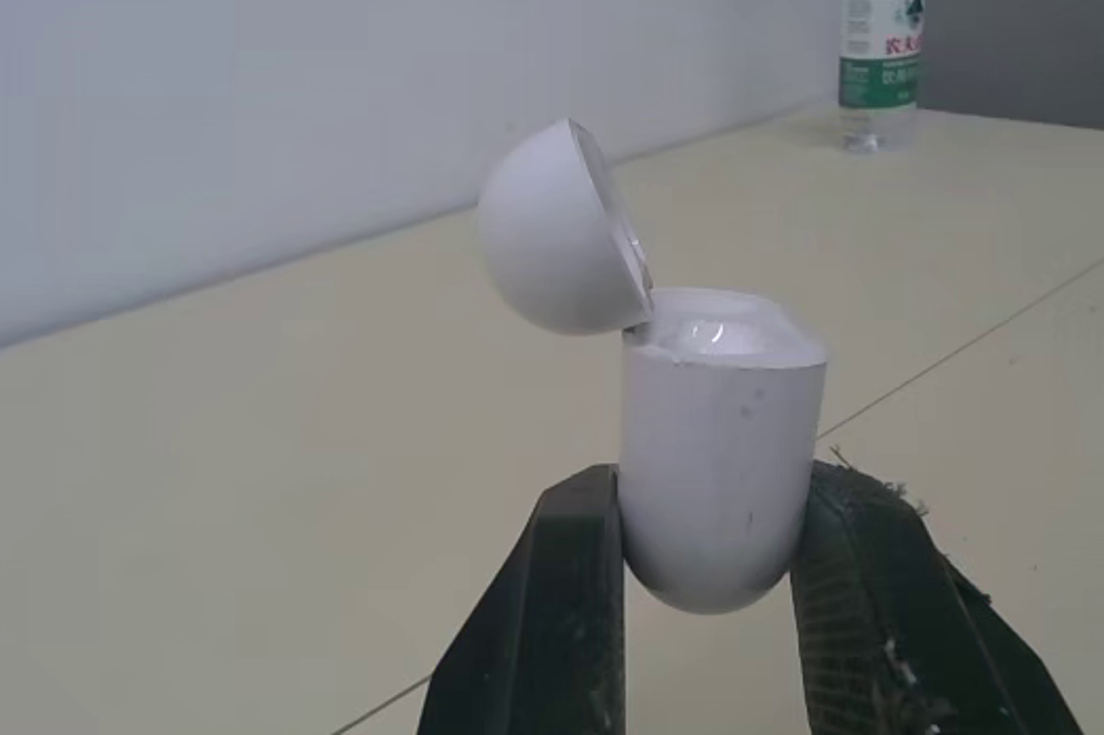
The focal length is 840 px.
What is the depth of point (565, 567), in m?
0.07
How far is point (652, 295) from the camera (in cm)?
8.7
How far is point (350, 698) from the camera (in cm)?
23.8
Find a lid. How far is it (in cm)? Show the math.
Location: (565, 262)
Edges: (518, 145), (594, 332)
Span in the image = sqrt((594 - 518)**2 + (332 - 145)**2) = 202 px
True span ~ 1.9 cm
Distance = focal length * true span / span in the image = 840 * 1.9 / 202 = 7.9 cm
